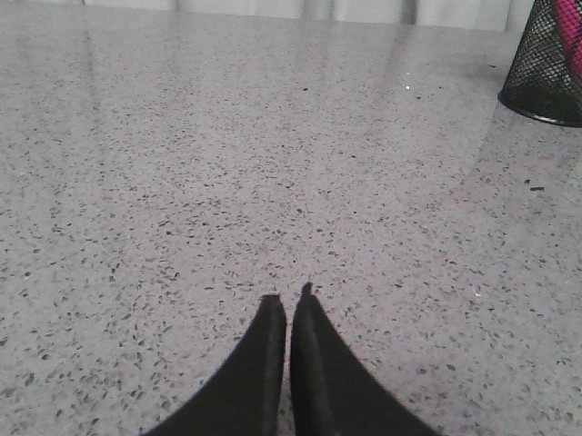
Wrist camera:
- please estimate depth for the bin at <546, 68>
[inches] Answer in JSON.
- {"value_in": 13.8}
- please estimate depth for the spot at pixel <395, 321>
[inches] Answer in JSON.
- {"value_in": 7.0}
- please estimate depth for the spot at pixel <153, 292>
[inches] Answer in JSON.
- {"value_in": 7.1}
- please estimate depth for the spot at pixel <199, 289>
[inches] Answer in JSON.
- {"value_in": 7.2}
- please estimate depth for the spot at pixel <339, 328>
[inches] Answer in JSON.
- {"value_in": 6.8}
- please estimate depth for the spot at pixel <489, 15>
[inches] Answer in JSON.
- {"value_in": 24.0}
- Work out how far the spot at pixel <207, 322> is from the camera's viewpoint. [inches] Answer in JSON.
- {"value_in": 6.7}
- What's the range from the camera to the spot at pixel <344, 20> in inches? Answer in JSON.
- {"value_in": 23.3}
